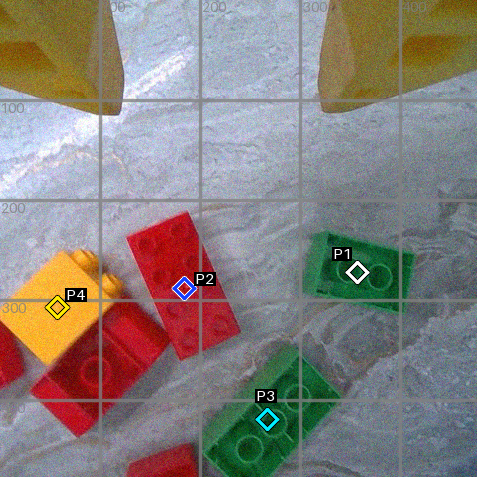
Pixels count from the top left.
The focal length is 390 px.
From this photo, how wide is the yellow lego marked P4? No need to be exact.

Looks like 3 centimeters.

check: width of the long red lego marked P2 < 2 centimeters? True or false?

false

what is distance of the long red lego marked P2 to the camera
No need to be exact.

Approximately 18 centimeters.

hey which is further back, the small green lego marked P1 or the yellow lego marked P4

The farther one is the small green lego.

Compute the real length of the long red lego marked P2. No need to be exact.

Somewhere around 6 centimeters.

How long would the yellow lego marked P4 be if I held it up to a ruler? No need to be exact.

Maybe 5 centimeters.

